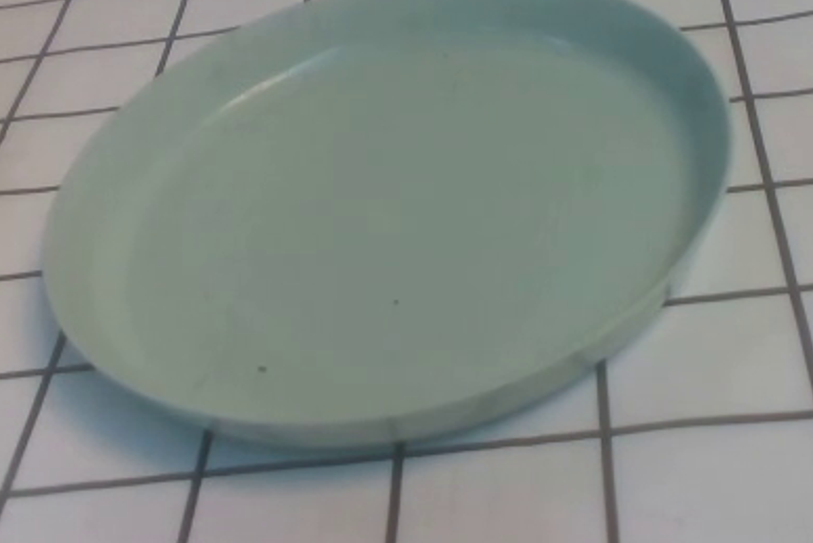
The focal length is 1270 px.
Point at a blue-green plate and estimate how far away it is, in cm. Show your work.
Pixel: (386, 202)
Edge pixels: (55, 315), (728, 113)
Span in pixels = √((728 − 55)² + (315 − 113)²) = 703 px
True span ≈ 19.6 cm
Distance from the camera = focal length × true span / span in pixels = 1270 × 19.6 / 703 = 35.4 cm
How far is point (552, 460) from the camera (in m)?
0.306
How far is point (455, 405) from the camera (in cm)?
30.2
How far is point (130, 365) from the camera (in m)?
0.339
